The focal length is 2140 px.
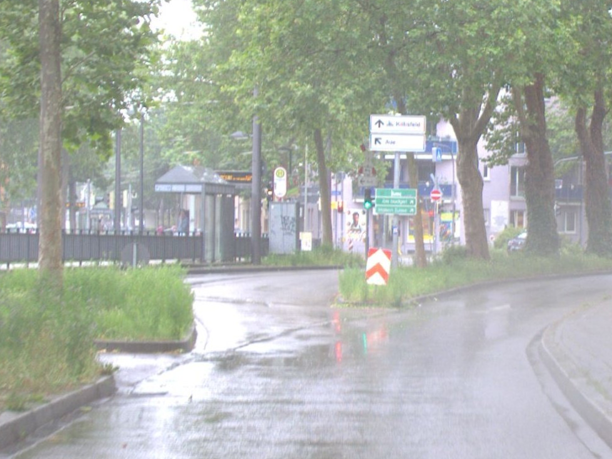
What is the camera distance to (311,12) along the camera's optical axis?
180 ft

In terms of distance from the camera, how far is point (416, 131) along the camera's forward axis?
171ft

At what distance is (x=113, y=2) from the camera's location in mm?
32225

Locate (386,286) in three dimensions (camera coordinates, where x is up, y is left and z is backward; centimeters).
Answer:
(-139, -196, -5220)

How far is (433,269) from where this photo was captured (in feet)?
178

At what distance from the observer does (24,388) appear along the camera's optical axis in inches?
659

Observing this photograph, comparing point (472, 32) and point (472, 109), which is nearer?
point (472, 32)

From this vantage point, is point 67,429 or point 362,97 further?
point 362,97

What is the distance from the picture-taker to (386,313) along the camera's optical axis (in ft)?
171

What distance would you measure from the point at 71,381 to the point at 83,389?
0.36 meters

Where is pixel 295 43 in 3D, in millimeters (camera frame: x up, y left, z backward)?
(4777, 266, -55563)

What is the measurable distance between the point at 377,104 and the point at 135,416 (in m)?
39.8

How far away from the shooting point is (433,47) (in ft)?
183

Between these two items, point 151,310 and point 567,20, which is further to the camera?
point 567,20

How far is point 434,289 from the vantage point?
161 feet

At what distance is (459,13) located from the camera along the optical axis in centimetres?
5598

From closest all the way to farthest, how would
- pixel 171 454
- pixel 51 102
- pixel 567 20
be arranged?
pixel 171 454, pixel 51 102, pixel 567 20

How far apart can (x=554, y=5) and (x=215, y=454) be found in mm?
43219

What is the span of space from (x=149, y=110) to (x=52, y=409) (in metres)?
15.4

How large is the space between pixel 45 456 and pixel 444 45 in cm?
4311

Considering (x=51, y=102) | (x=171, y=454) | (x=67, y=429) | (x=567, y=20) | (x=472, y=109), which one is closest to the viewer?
(x=171, y=454)

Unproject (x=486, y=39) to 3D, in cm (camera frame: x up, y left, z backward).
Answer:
(493, -474, -5601)

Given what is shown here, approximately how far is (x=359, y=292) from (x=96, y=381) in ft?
97.5
